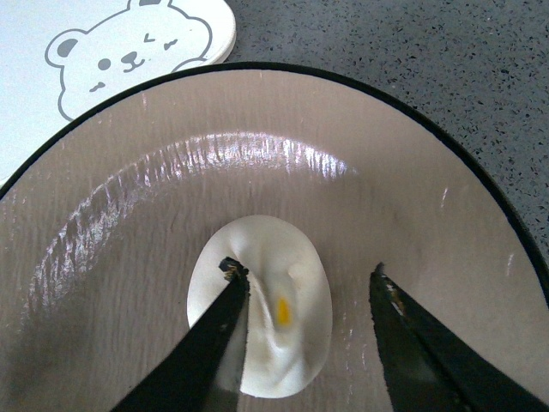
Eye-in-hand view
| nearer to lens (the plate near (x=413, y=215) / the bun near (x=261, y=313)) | The bun. |
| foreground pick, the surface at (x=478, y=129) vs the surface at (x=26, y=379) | The surface at (x=26, y=379). |
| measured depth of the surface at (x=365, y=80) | 19.5 centimeters. |
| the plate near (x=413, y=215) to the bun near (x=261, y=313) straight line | 6.7 centimeters. |
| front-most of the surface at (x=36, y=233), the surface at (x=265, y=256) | The surface at (x=265, y=256). |
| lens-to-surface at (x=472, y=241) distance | 11.5 centimeters. |
